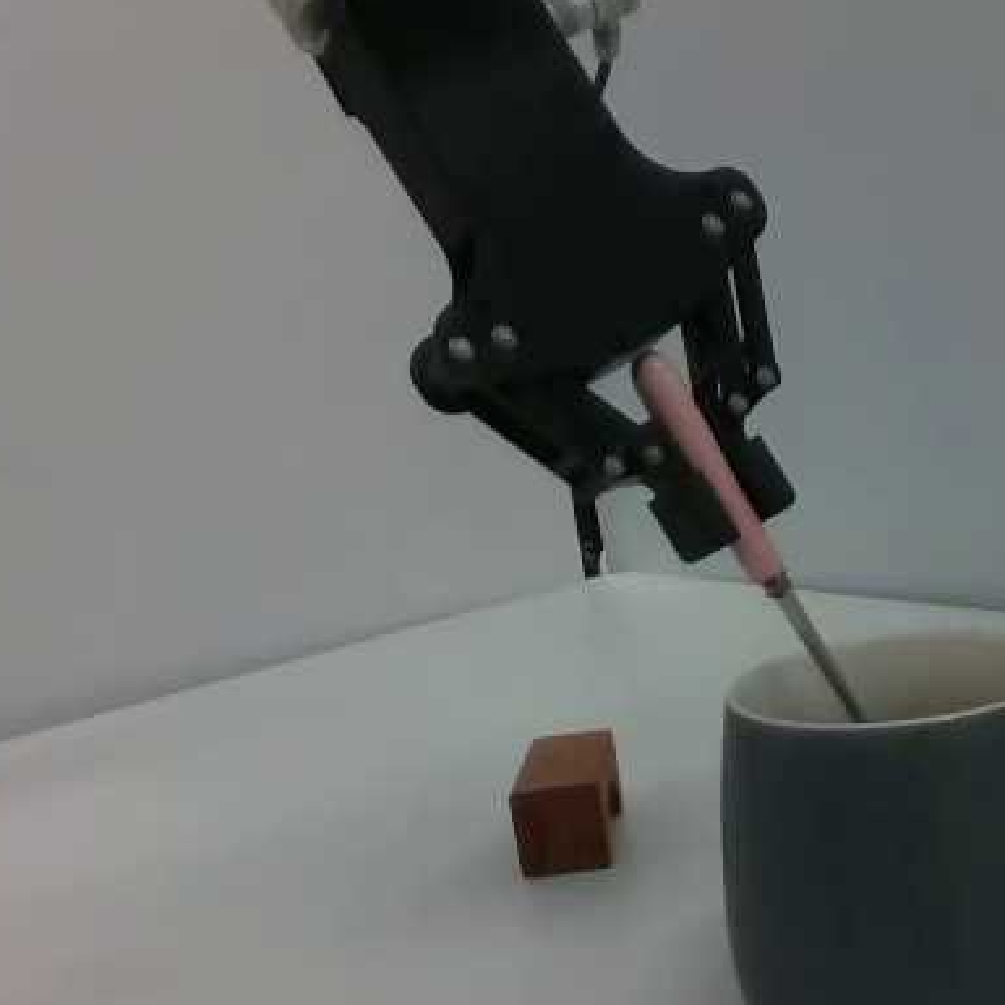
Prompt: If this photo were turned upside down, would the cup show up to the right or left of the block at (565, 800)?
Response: Left

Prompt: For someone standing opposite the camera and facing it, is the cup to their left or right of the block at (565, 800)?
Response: Left

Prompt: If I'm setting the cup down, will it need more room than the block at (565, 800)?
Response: Yes

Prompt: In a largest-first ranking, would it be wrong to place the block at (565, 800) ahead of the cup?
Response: Yes

